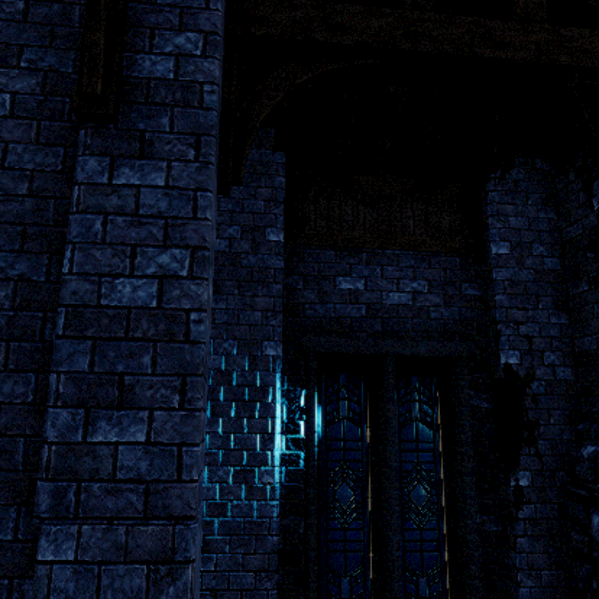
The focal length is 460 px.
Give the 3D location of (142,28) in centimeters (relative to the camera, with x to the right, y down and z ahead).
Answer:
(-102, -174, 303)

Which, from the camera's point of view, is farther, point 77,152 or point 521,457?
point 521,457

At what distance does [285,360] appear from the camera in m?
5.92

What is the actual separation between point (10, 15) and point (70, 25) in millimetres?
408

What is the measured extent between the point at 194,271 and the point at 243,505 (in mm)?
3516

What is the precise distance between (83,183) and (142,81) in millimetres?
773

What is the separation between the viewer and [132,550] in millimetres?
2223

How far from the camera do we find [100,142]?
278 cm

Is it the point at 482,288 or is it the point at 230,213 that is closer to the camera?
the point at 230,213

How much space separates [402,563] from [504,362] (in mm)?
2876

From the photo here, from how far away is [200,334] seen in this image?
2.57 metres

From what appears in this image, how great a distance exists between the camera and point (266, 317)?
5738 millimetres

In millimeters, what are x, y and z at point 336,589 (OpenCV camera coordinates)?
(448, 3628, 5603)

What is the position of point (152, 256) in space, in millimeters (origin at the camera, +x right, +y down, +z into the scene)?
(-857, -239, 2648)

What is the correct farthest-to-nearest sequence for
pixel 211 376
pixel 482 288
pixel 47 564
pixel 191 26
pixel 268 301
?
pixel 482 288
pixel 268 301
pixel 211 376
pixel 191 26
pixel 47 564

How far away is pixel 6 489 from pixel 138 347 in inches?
43.7

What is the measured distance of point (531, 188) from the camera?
6827 mm

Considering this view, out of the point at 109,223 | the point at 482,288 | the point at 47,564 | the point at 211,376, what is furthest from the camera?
the point at 482,288

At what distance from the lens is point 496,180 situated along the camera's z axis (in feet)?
22.2

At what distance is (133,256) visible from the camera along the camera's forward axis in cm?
263

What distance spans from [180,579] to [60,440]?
94cm

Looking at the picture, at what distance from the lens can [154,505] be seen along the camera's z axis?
2.30 meters

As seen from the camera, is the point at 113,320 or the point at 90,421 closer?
the point at 90,421
